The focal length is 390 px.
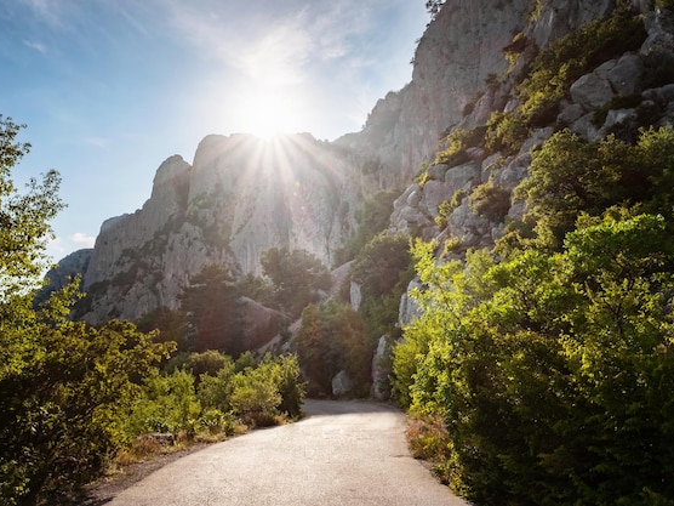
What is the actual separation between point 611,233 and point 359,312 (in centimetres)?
3429

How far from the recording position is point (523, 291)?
28.1 feet

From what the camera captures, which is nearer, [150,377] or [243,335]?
[150,377]

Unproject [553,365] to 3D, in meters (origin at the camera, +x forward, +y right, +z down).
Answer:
(6.42, 3.45, 1.80)

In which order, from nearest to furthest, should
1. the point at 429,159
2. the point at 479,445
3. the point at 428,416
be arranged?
the point at 479,445
the point at 428,416
the point at 429,159

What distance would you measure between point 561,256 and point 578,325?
2.80 metres

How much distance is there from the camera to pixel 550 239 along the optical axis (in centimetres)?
1760

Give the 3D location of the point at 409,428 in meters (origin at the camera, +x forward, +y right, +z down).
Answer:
(14.54, 2.63, 6.44)

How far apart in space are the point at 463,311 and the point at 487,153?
93.5 ft

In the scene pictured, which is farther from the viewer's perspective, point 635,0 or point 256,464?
point 635,0

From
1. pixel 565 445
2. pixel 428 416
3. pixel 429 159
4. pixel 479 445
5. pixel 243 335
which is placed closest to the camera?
pixel 565 445

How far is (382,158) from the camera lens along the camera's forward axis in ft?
253

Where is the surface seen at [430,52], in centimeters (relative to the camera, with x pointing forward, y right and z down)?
(6507, 1533, -3272)

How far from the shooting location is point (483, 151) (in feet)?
122

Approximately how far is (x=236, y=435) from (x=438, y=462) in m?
9.41

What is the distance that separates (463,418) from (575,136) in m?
16.8

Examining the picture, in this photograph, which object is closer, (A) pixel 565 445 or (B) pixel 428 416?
(A) pixel 565 445

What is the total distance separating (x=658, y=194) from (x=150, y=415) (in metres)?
20.8

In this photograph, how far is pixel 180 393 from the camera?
16.1m

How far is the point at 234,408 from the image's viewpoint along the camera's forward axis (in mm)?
20156

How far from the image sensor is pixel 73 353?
744 centimetres

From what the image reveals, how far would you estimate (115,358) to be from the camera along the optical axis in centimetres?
801

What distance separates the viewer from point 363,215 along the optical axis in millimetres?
62773
